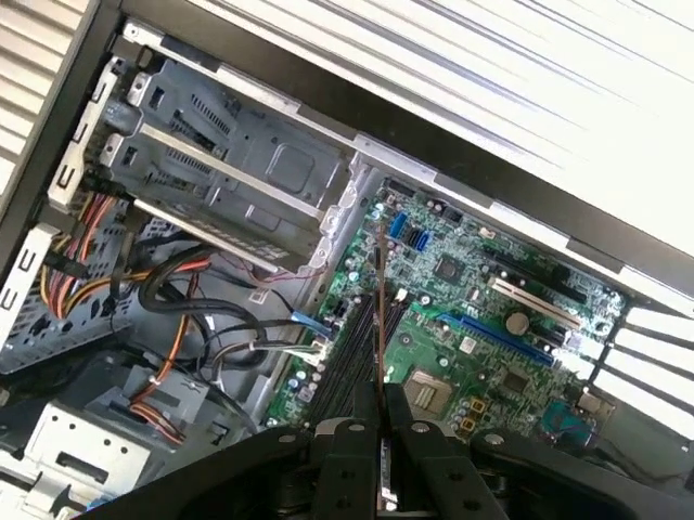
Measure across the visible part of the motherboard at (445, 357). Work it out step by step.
Real span: about 24.6 cm
Opposite edges: (326, 298), (594, 433)
Span in the image = sqrt((594 - 326)^2 + (433 - 298)^2) = 300 px
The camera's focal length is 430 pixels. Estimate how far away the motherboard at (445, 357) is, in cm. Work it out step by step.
Depth = focal length * real span / span in the image = 430 * 24.6 / 300 = 35.3 cm
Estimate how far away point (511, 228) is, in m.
0.222
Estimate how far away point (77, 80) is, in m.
0.207
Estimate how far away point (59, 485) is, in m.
0.228
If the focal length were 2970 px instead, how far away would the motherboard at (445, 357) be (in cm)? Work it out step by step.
Depth = focal length * real span / span in the image = 2970 * 24.6 / 300 = 243.5 cm
